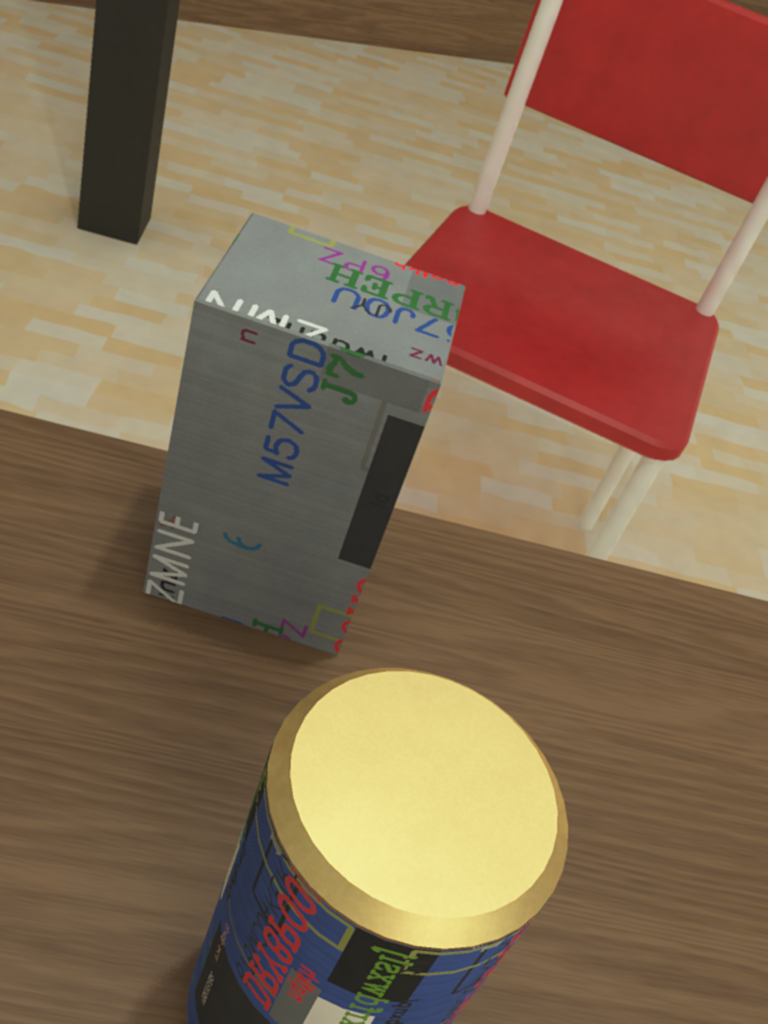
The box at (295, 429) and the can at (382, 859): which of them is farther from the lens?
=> The box
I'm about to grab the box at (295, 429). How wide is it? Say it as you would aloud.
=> Eight centimetres
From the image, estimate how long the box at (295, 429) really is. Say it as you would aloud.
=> Fourteen centimetres
